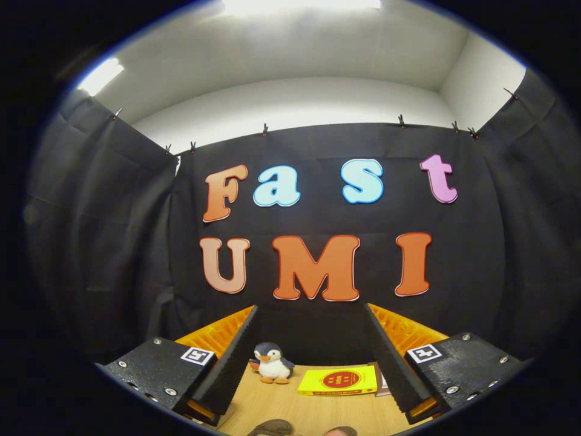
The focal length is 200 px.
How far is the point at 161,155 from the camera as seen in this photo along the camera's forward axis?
3.729 feet

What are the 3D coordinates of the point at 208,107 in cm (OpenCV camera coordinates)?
(-101.5, -149.9, 186.4)

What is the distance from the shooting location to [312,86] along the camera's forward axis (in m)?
1.601

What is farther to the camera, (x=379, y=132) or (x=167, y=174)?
(x=167, y=174)

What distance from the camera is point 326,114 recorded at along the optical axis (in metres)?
1.470

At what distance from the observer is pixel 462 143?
704mm

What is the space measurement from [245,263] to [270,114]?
1495 millimetres

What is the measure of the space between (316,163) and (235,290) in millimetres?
828

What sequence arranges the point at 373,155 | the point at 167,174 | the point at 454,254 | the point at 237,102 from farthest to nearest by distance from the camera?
the point at 237,102 → the point at 167,174 → the point at 373,155 → the point at 454,254

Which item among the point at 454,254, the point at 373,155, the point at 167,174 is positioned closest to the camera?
the point at 454,254

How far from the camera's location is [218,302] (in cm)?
93.8

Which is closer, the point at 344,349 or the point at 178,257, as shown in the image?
the point at 344,349

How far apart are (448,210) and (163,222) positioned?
1.547 m

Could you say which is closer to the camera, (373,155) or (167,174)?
(373,155)

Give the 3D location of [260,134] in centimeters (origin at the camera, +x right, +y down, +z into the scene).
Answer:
(-19.7, -59.4, 112.4)

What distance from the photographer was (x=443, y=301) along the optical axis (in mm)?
609

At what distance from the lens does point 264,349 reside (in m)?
0.547

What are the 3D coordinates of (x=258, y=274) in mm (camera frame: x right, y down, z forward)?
(-154, 298, 891)

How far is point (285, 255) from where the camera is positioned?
86.0 centimetres

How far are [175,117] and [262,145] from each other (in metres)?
2.024

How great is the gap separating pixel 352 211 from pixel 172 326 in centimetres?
124.7

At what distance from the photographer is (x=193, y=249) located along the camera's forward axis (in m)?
1.056

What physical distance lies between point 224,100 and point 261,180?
5.572 ft
